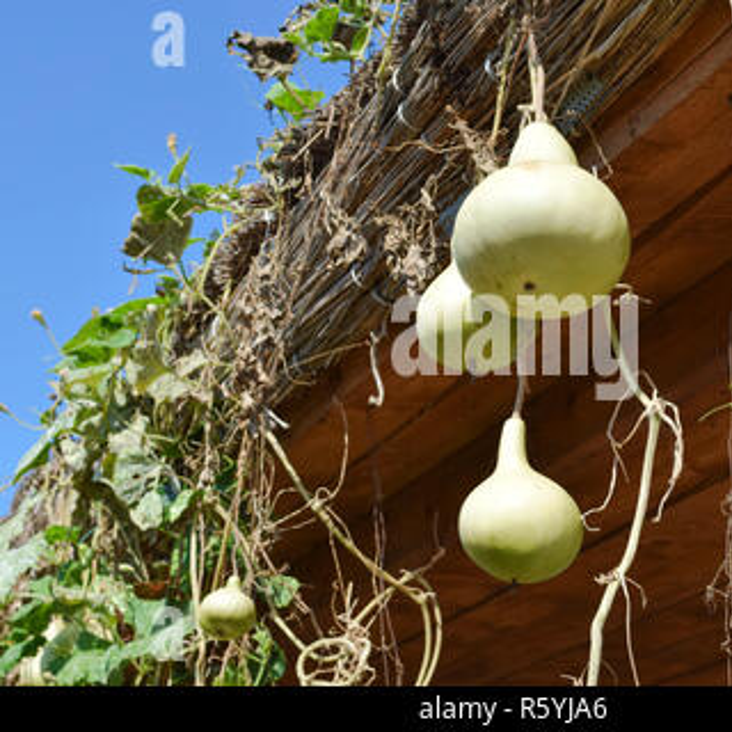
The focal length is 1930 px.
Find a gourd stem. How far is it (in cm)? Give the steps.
Pixel: (637, 515)
Edges: (595, 685), (609, 300)
Apparent size = sqrt((609 - 595)^2 + (685 - 300)^2) = 385 px
True size ≈ 40.9 cm
Depth = focal length * true size / apparent size = 1930 * 40.9 / 385 = 205.0 cm
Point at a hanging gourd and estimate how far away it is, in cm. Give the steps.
Pixel: (540, 227)
Edges: (534, 74), (550, 316)
Apparent size = sqrt((550 - 534)^2 + (316 - 74)^2) = 243 px
True size ≈ 25.7 cm
Depth = focal length * true size / apparent size = 1930 * 25.7 / 243 = 204.1 cm
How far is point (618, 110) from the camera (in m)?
2.648
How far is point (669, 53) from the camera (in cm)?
254.8
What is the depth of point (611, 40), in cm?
261.1
